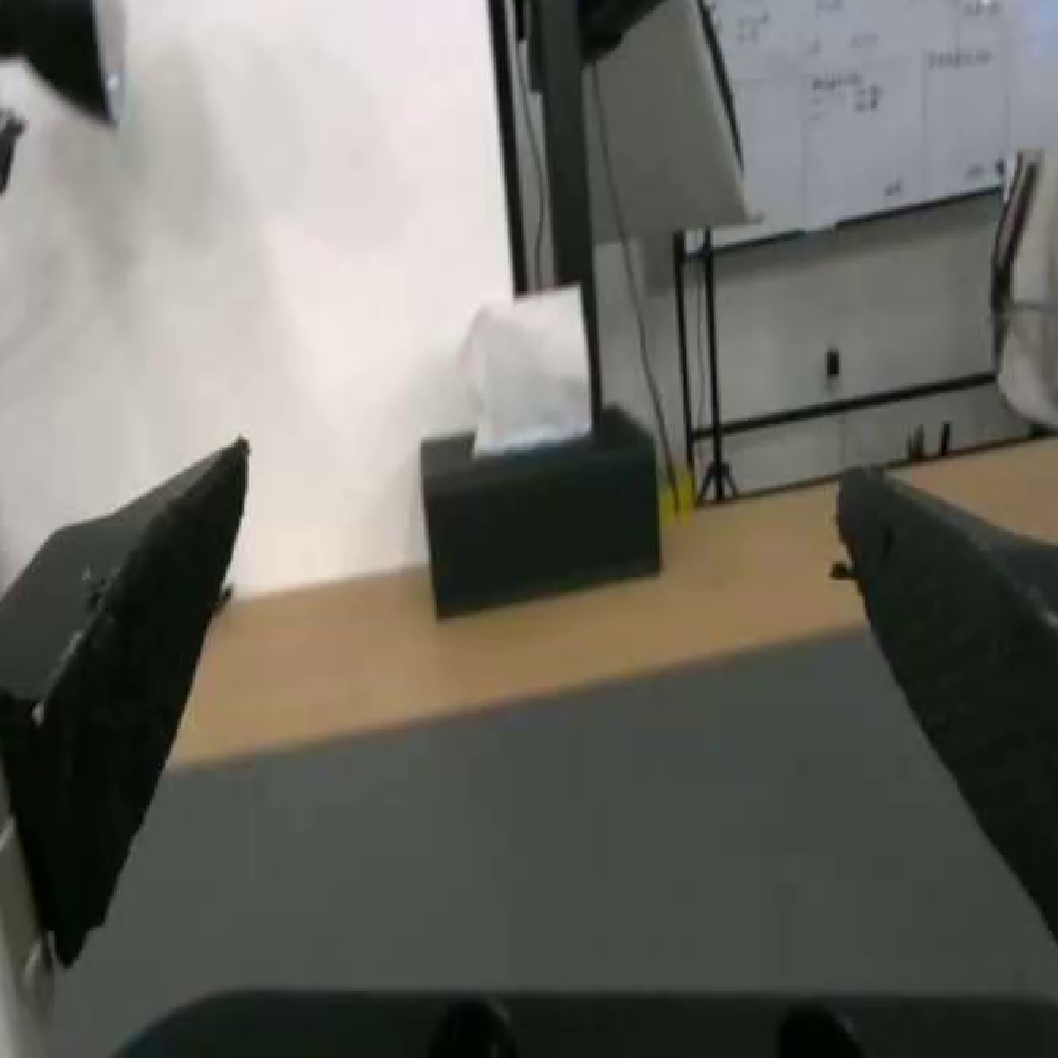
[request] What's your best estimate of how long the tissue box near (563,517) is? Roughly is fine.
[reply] 8 inches
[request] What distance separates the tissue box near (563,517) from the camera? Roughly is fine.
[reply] 26 inches
